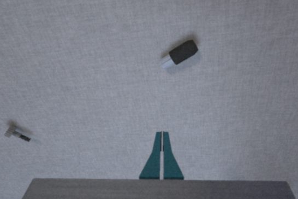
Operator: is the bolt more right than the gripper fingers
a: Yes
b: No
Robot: b
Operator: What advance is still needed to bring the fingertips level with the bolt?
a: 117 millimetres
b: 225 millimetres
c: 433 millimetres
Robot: a
